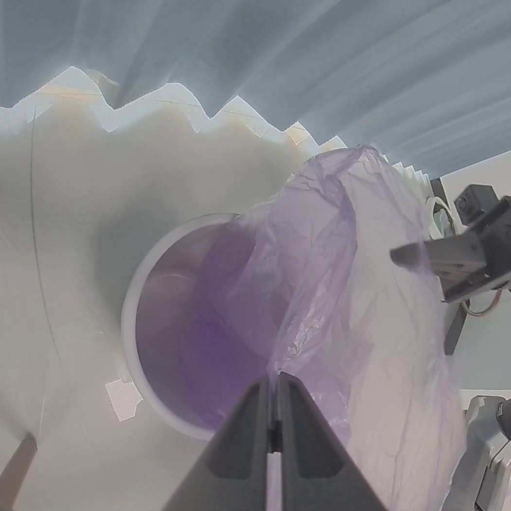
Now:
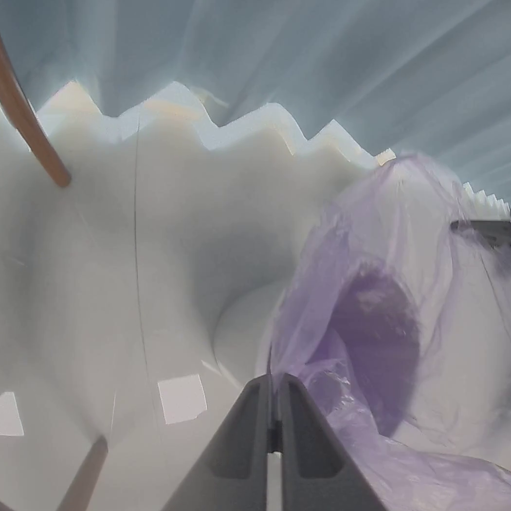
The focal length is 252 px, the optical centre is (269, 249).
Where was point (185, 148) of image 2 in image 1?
[83, 132]
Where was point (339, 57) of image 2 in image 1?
[234, 30]
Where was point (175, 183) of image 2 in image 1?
[73, 169]
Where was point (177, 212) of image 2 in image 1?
[75, 199]
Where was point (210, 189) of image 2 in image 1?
[109, 172]
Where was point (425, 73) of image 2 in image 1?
[325, 44]
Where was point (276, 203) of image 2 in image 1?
[179, 181]
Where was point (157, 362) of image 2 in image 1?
[70, 353]
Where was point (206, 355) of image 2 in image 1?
[118, 340]
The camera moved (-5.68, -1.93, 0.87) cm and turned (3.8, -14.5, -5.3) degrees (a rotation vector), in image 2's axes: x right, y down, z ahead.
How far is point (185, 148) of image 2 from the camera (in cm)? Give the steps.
Match in image 1: (83, 132)
Lens distortion: too large to triangulate
Depth by eye ≈ 44.0 cm
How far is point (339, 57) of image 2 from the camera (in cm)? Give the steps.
Match in image 1: (234, 30)
Lens distortion: too large to triangulate
Depth by eye ≈ 36.0 cm
